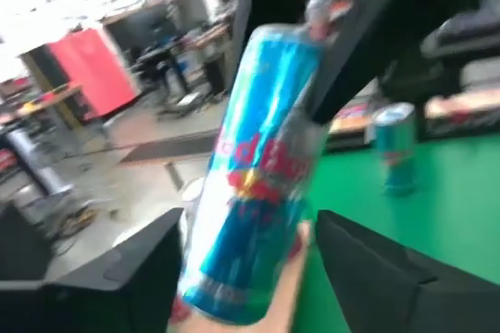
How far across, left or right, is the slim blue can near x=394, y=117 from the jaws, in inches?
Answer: Right: 9.2 inches
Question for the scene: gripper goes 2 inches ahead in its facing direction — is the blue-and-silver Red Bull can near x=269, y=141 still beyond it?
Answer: No
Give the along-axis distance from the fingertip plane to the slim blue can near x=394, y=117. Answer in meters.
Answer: 0.330 meters
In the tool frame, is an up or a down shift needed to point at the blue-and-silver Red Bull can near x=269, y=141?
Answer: Up
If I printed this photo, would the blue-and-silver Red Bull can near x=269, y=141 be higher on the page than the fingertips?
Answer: Yes
